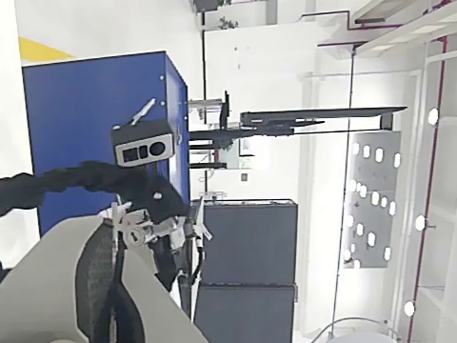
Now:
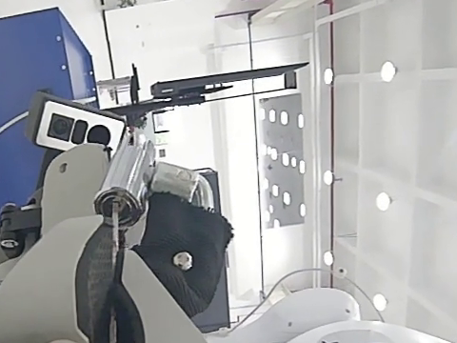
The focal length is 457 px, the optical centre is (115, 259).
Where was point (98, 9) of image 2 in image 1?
[198, 29]
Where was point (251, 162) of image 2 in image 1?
[337, 198]
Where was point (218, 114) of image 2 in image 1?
[307, 147]
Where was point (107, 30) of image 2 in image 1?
[204, 50]
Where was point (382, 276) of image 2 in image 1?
out of view
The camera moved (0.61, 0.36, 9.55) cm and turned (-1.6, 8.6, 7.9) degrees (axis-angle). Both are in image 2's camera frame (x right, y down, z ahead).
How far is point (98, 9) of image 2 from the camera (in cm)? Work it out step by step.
Match in image 1: (198, 29)
Lens distortion: small
Without the rotation = (198, 29) rotated by (1.6, -8.6, -7.9) degrees = (96, 11)
Parallax in x = 96 - 98 = -2 px, too small to triangulate
Depth by eye ≈ 684.5 cm
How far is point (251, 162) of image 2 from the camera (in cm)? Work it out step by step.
Match in image 1: (337, 198)
Lens distortion: small
Without the rotation = (337, 198) rotated by (1.6, -8.6, -7.9) degrees = (248, 165)
Parallax in x = 248 - 251 = -3 px, too small to triangulate
Depth by eye ≈ 683.7 cm
